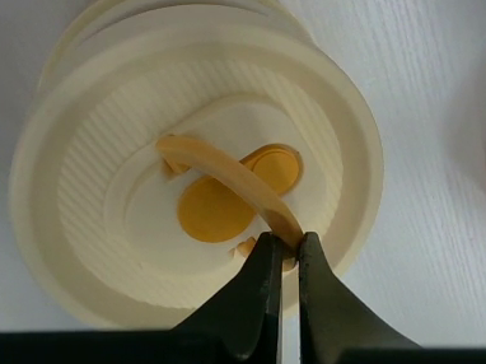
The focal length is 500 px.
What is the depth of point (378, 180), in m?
0.18
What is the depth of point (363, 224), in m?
0.18
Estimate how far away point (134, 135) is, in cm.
14.8
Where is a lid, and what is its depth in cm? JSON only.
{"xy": [101, 194], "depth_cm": 15.4}
